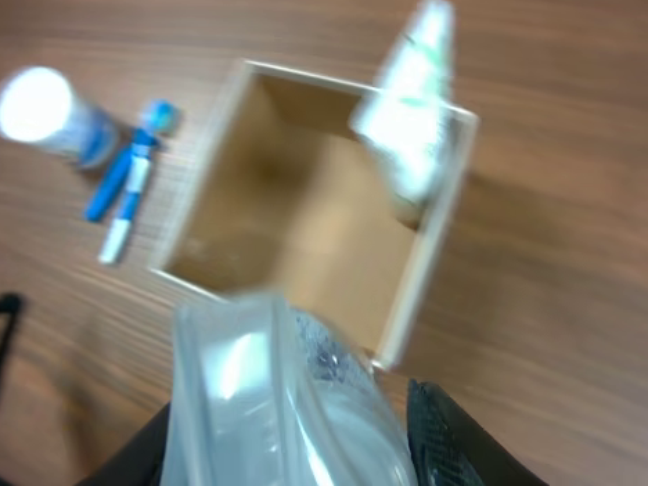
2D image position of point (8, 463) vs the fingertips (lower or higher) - Lower.
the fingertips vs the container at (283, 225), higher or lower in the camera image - Lower.
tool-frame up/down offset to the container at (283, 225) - Down: 101 mm.
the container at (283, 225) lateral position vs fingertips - Left: 42 mm.
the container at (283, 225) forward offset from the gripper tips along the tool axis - 328 mm.
